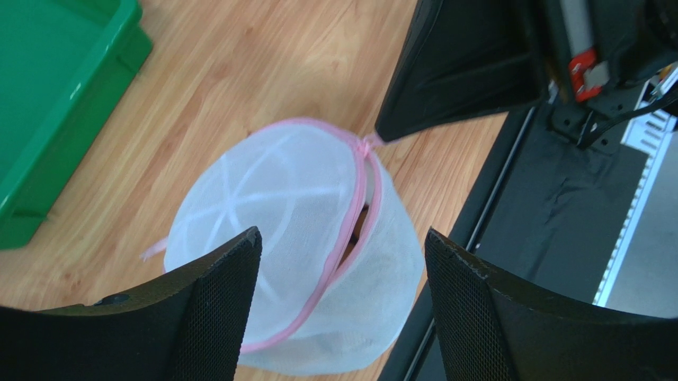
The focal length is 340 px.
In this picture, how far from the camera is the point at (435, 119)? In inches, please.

6.7in

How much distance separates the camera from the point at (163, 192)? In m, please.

0.309m

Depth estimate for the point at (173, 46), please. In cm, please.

32.7cm

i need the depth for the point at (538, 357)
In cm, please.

6.3cm

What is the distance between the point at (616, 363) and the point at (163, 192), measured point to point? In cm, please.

33.0cm

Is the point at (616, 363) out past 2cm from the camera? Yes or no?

Yes

